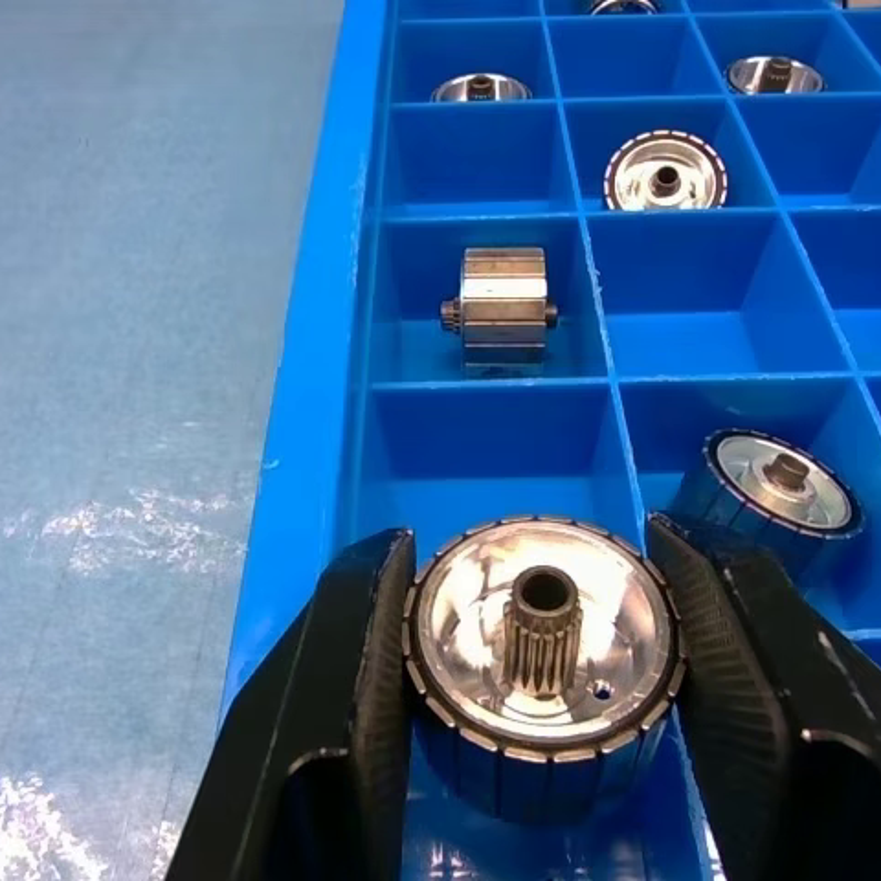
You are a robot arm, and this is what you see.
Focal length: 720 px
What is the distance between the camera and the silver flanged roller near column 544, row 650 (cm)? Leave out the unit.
8.8
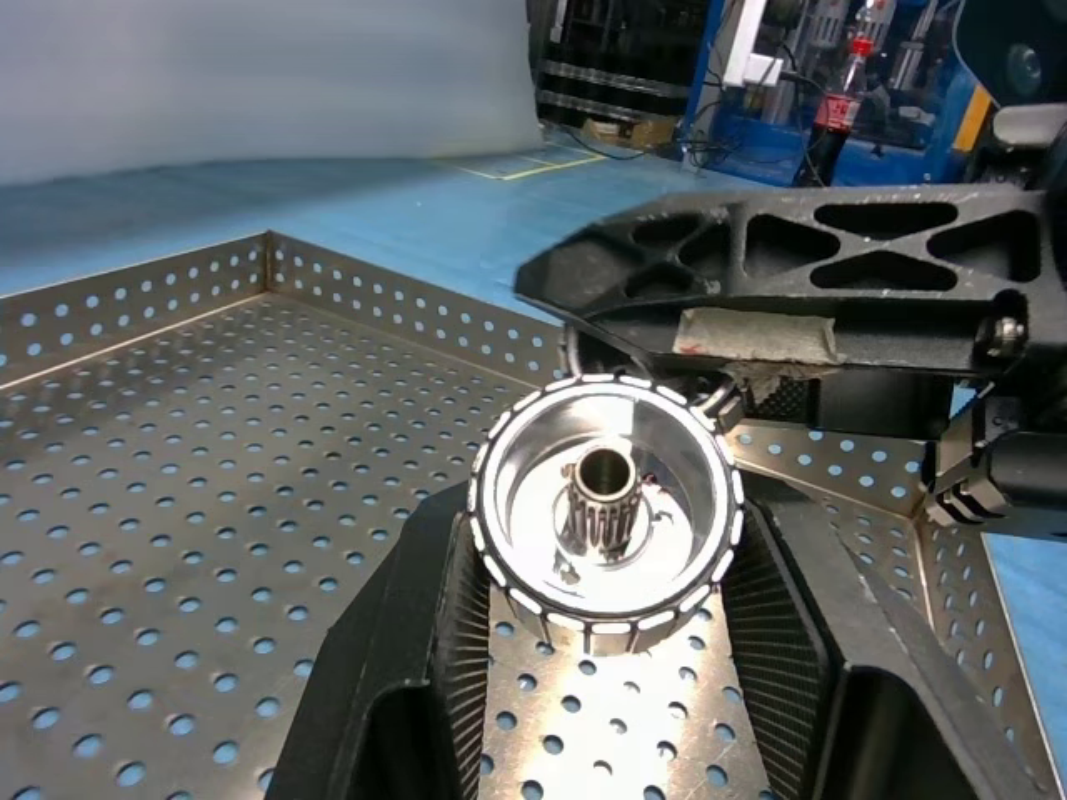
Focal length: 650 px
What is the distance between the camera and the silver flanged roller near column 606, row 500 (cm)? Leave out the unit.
7.9
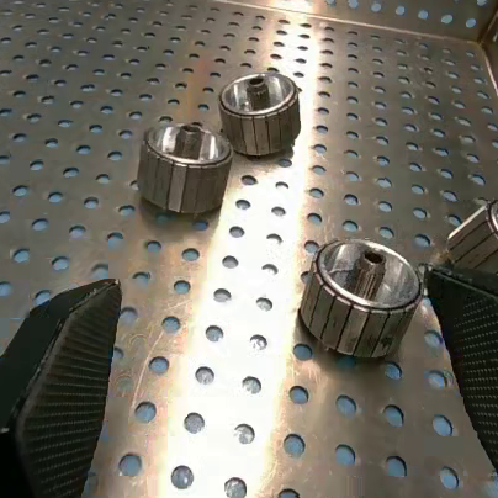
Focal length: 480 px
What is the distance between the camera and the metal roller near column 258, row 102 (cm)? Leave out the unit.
21.0
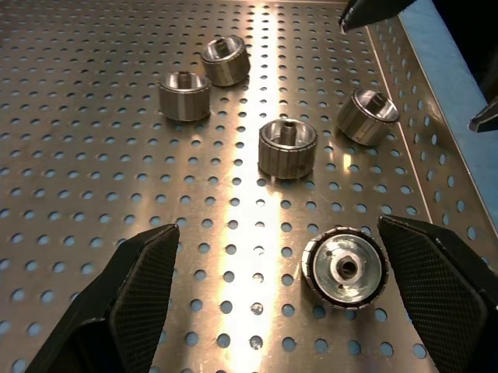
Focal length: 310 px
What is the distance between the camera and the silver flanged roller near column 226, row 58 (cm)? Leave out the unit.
22.4
